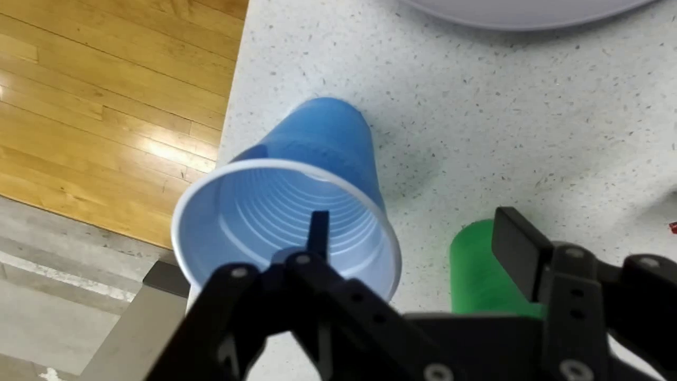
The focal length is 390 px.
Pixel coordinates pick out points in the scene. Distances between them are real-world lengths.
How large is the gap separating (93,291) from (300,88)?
1.858m

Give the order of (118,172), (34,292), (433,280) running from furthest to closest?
(34,292)
(118,172)
(433,280)

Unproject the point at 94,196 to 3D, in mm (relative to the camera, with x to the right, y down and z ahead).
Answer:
(-901, 38, 1405)

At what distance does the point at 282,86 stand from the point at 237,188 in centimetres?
7.9

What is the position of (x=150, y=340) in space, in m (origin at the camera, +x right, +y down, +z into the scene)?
(-0.653, 0.526, 1.315)

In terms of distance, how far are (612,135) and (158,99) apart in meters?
1.227

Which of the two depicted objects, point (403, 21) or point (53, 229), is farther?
point (53, 229)

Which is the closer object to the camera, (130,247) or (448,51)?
(448,51)

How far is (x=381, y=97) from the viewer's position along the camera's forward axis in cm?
23.7

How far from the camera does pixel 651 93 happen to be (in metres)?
0.221

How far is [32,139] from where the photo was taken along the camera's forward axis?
1.298m

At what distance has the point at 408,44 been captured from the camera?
21.9 centimetres

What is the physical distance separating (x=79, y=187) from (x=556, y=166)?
1.570 metres

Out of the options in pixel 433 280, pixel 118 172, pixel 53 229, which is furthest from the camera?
pixel 53 229

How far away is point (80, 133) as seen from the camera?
1273 mm

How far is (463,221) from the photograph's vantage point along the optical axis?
280mm

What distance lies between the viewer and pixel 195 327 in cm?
8.9

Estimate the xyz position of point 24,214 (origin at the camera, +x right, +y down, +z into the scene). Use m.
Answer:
(-1.215, 0.109, 1.476)

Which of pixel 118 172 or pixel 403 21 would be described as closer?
pixel 403 21

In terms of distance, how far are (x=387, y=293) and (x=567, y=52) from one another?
169mm

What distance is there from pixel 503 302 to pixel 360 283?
140 mm

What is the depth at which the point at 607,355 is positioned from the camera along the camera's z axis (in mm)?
72

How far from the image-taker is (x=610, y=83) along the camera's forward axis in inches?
8.66
